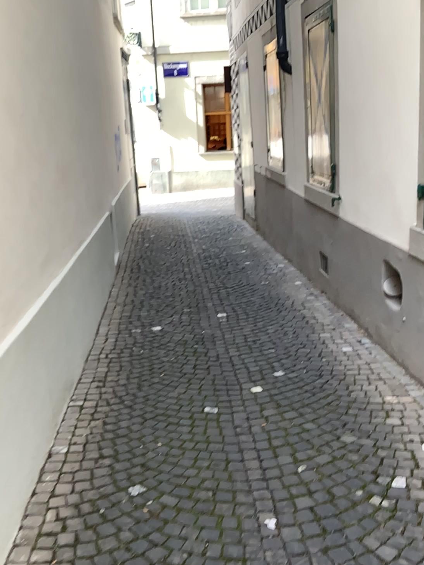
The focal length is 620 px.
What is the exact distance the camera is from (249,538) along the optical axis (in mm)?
2405

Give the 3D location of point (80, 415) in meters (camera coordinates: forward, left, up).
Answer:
(3.47, 0.74, -0.75)

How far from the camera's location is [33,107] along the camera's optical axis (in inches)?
130

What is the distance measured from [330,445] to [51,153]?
2298 millimetres

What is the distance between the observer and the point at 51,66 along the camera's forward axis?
393cm

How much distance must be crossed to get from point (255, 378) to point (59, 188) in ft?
5.66

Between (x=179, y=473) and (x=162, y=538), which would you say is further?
(x=179, y=473)

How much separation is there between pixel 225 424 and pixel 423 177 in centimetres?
168

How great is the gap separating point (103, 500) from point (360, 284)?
2.84m

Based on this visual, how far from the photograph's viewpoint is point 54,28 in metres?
4.11

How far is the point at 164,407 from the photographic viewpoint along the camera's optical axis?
362cm

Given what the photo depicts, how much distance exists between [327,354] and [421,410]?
1089 millimetres

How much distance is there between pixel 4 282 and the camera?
256 centimetres

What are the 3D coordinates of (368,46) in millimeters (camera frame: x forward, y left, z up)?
(4137, -1038, 1565)

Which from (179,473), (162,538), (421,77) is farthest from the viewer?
(421,77)

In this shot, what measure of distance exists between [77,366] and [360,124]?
103 inches

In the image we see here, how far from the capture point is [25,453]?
264 cm

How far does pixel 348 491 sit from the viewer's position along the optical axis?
2.67 m

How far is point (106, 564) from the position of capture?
7.40 feet

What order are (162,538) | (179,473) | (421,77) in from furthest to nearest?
(421,77)
(179,473)
(162,538)

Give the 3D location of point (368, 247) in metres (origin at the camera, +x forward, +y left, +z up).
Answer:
(4.53, -1.14, 0.26)

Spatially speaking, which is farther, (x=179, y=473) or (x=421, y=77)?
(x=421, y=77)
